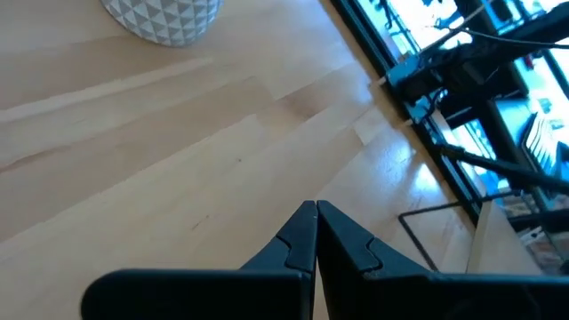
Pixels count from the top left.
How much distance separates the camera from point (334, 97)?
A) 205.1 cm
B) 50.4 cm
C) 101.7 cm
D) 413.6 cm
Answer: B
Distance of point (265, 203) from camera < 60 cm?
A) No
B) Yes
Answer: B
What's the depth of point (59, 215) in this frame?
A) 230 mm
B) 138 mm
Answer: A
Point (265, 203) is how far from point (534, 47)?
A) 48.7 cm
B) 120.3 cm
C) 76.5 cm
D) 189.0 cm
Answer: A
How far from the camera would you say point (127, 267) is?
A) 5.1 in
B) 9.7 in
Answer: B
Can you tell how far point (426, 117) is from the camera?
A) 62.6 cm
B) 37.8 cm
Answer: A
